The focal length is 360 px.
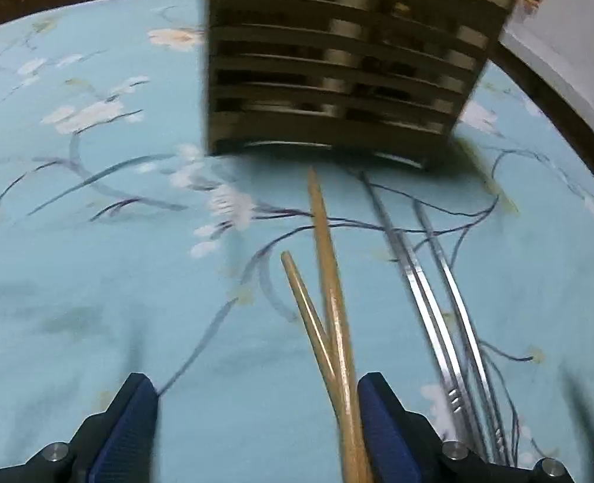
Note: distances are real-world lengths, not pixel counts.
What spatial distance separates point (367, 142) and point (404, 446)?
0.541ft

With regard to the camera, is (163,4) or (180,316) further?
(163,4)

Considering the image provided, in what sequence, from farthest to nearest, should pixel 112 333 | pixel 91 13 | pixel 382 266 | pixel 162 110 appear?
1. pixel 91 13
2. pixel 162 110
3. pixel 382 266
4. pixel 112 333

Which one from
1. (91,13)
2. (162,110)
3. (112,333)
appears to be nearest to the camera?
(112,333)

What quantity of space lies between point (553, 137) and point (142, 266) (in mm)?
427

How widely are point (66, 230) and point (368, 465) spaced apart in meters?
0.156

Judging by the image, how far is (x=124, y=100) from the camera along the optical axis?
8.52 inches

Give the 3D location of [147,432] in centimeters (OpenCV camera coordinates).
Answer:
(-4.5, 5.9, 9.8)

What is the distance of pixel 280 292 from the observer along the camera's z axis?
0.149 meters

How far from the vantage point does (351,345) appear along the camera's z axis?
14.0 centimetres

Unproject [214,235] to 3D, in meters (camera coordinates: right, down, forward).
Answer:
(-0.036, -0.003, 0.160)

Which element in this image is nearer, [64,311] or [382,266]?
[64,311]

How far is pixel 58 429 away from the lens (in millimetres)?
96

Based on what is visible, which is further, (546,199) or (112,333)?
(546,199)

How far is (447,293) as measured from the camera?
16.6 cm

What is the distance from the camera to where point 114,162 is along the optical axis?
0.585 ft

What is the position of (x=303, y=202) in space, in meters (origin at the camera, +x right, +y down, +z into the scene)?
(0.003, -0.019, 0.183)

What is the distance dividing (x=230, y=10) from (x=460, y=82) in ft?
0.400

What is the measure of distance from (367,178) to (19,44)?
0.384m

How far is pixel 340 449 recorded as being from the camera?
11.3cm

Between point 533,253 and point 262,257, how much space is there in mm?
168

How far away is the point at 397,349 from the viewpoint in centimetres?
14.3

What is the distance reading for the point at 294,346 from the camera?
0.443 ft
